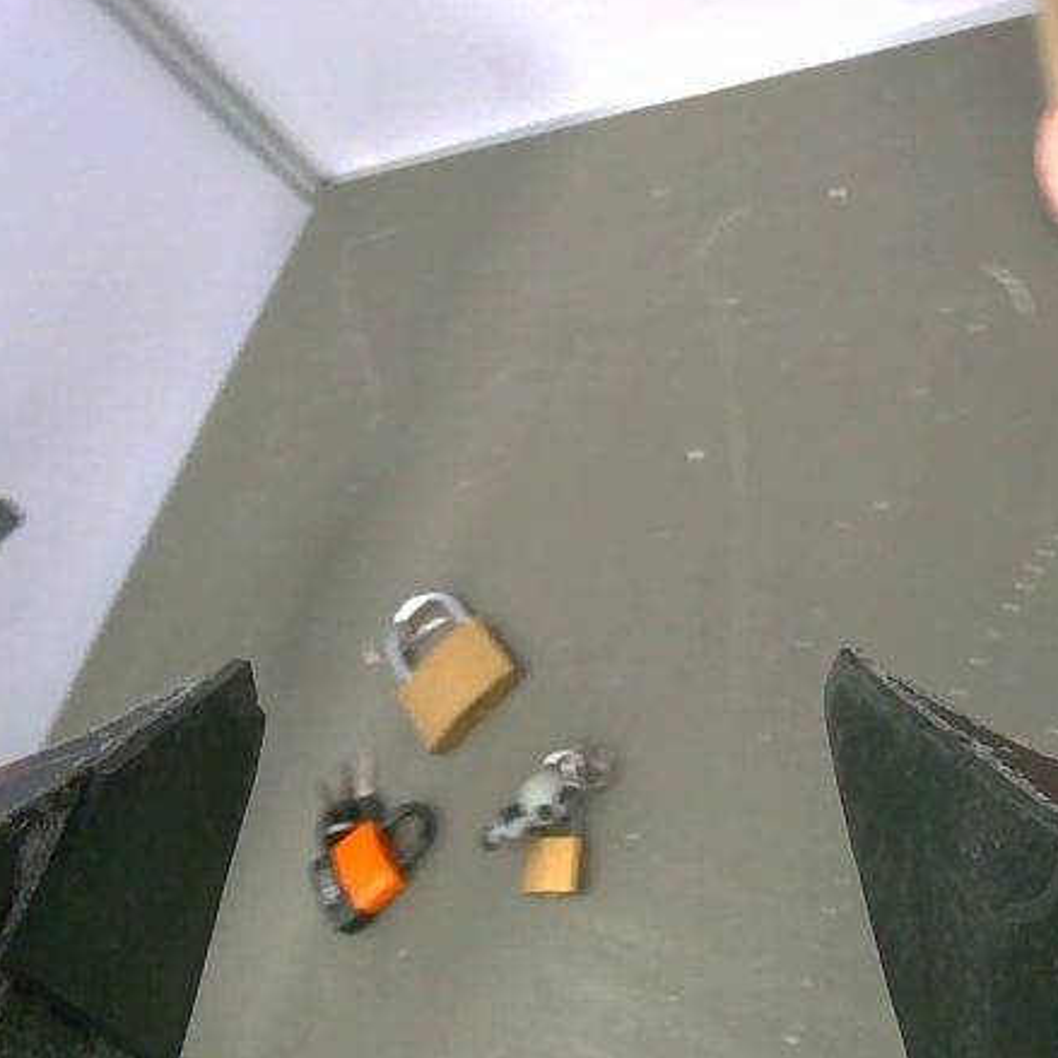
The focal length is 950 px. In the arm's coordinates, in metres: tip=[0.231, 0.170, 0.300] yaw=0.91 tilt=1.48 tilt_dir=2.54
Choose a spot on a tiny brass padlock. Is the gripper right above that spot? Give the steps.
Tiny brass padlock: pixel (449, 685)
Where the gripper would land: (952, 963)
Error right in the picture ≈ -0.233 m
Error up in the picture ≈ 0.162 m
Picture right, in the arm's axes = (cos(yaw), sin(yaw)) = (cos(0.91), sin(0.91)) = (0.614, 0.790)
Picture up, in the arm's axes = (-sin(yaw), cos(yaw)) = (-0.790, 0.614)
Move = error right × picture right + error up × picture up = -0.233 × (0.614, 0.790) + 0.162 × (-0.790, 0.614) = (-0.271, -0.085) m
Goal = tip + move = (0.231, 0.170) + (-0.271, -0.085) = (-0.040, 0.085) m
Length of the move = √((-0.271)² + (-0.085)²) = 0.284 m
Lined up (within 0.02 m)? 0.284 ≥ 0.02, so no
